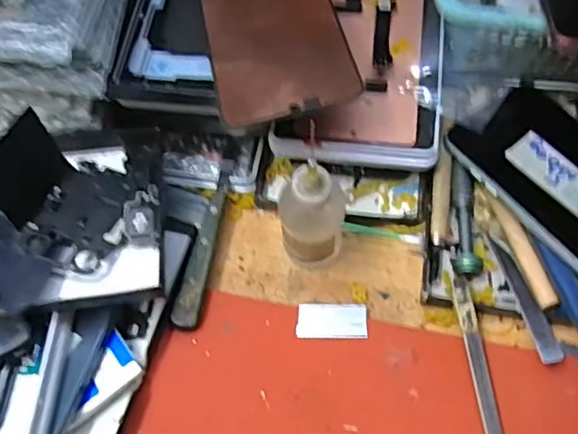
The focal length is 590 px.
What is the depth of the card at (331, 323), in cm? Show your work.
Opposite edges: (296, 321), (367, 321)
Physical span ~ 4.0 cm
Span in pixels = 367 - 296 = 71 px
Depth = focal length * physical span / span in pixels = 590 * 4.0 / 71 = 33.2 cm
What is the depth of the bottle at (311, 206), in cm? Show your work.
Opposite edges: (313, 157), (302, 266)
Physical span ~ 5.6 cm
Span in pixels = sqrt((313 - 302)**2 + (266 - 157)**2) = 110 px
Depth = focal length * physical span / span in pixels = 590 * 5.6 / 110 = 30.0 cm
